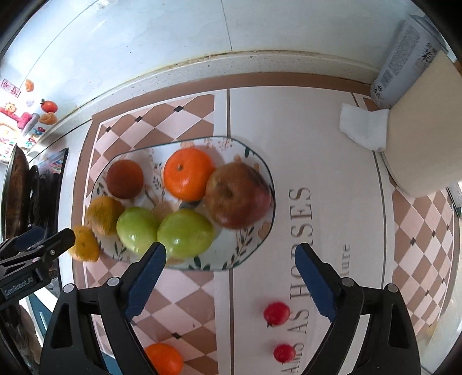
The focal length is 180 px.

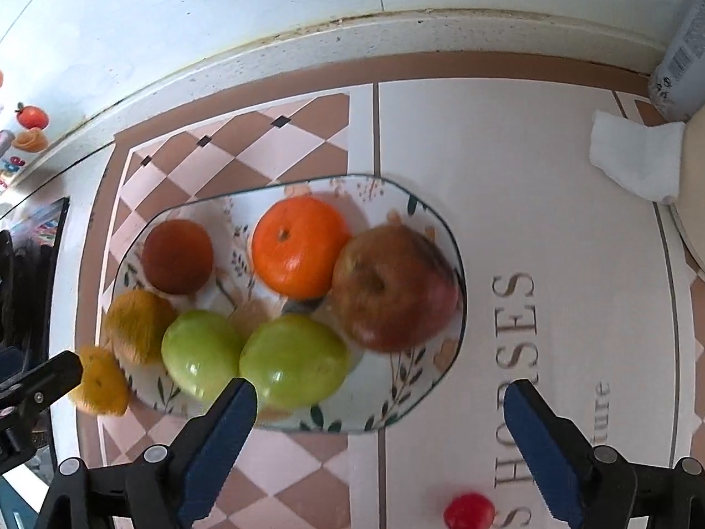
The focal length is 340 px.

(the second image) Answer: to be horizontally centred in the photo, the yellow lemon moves right.
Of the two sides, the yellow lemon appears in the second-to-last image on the left.
